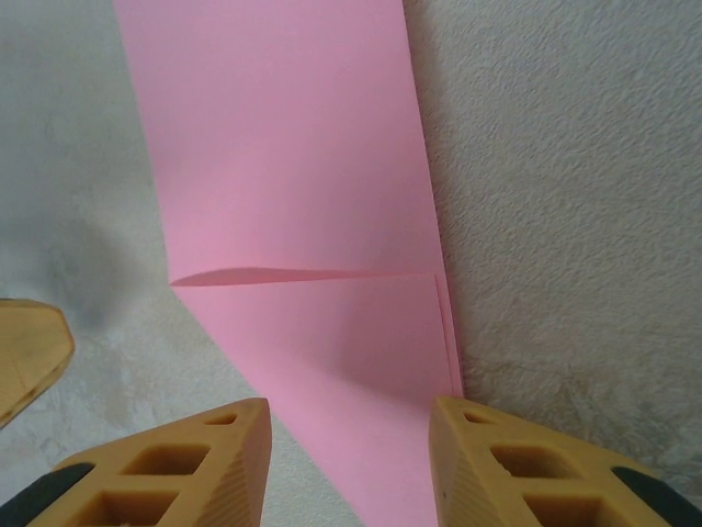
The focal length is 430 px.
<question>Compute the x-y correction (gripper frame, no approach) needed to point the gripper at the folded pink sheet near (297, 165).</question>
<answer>Left: 1.4 cm, up: 4.5 cm</answer>
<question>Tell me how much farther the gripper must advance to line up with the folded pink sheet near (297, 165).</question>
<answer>3.9 cm</answer>
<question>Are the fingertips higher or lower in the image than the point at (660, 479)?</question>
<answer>Higher</answer>
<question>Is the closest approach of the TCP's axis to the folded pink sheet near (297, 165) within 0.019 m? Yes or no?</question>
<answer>No</answer>
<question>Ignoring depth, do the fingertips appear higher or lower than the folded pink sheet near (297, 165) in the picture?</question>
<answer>Lower</answer>
